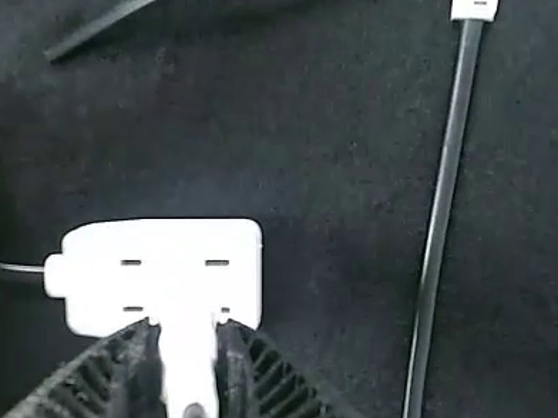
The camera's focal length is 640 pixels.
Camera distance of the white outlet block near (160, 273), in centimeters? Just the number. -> 15.1
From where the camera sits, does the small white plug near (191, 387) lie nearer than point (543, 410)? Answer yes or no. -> yes
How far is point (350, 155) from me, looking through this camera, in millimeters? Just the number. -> 169
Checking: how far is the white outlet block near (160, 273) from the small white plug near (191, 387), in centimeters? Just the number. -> 3.8
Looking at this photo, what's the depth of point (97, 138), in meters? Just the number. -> 0.176
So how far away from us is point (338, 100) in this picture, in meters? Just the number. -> 0.168
